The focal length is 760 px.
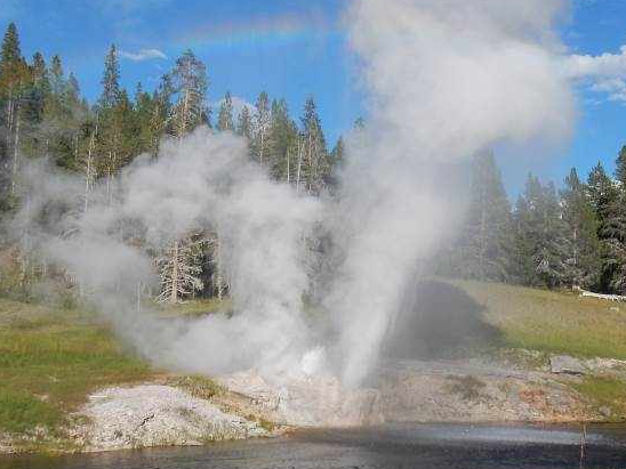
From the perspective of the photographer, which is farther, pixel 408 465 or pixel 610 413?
pixel 610 413

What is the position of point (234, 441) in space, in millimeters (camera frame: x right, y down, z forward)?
(-4317, 11458, 42963)

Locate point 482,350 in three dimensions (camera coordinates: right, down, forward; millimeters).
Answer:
(15270, 10441, 68330)

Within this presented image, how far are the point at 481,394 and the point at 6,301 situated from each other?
4171 cm

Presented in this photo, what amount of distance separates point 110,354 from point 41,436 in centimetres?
1438

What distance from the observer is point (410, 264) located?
52192 millimetres

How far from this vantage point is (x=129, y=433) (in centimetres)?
4096

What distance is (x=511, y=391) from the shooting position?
5501 centimetres

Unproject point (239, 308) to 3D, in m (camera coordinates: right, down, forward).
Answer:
(-5.11, 5.16, 53.54)

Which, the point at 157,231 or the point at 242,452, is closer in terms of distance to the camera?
the point at 242,452

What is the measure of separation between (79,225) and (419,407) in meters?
39.5

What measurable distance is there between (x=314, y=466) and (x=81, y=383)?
17167mm

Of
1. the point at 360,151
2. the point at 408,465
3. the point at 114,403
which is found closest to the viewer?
the point at 408,465

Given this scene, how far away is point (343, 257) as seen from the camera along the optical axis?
53069 mm

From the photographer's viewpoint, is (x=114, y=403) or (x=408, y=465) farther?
(x=114, y=403)

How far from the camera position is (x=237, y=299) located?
175ft

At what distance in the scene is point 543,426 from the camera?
50786 millimetres

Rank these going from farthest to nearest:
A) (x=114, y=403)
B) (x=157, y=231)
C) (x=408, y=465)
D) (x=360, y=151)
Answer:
(x=157, y=231) → (x=360, y=151) → (x=114, y=403) → (x=408, y=465)

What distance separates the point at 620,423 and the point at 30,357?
133 feet

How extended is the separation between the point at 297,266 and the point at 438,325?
1155 inches

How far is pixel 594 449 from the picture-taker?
135ft

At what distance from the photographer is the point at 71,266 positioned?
249 ft

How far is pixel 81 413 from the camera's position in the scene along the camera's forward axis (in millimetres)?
41402
